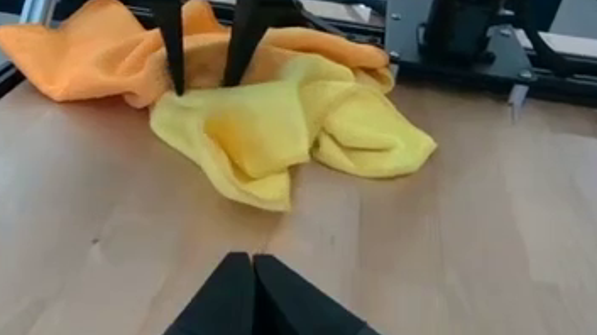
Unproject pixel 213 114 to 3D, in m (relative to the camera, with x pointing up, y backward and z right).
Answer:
(0.034, -0.352, -0.055)

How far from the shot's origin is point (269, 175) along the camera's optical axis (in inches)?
13.64

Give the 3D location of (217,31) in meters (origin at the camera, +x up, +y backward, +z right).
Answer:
(0.116, -0.471, -0.070)

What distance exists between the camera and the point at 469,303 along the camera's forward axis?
29.7cm

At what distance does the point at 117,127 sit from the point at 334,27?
0.237 metres

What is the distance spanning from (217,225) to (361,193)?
3.98 inches

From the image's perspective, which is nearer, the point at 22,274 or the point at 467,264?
the point at 22,274

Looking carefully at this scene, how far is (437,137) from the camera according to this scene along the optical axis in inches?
17.35

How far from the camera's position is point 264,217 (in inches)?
13.08

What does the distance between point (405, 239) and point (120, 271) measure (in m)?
0.164

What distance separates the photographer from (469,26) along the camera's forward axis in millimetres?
501

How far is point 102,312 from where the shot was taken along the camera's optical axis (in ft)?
0.824

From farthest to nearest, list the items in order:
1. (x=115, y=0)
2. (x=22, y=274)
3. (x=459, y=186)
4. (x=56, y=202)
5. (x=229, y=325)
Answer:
1. (x=115, y=0)
2. (x=459, y=186)
3. (x=56, y=202)
4. (x=22, y=274)
5. (x=229, y=325)

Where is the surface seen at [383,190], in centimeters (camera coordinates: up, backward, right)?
(-1.5, -37.2, 5.3)

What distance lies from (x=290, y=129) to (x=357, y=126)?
0.176 ft

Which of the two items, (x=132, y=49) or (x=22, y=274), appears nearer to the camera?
(x=22, y=274)

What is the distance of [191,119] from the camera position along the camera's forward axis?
355mm

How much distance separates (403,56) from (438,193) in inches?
6.66

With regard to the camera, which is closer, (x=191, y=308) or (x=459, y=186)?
(x=191, y=308)

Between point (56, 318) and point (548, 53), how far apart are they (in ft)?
1.528

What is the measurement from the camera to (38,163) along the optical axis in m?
0.343

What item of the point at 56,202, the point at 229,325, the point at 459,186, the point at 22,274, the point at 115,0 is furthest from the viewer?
the point at 115,0

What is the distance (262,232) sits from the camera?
320mm
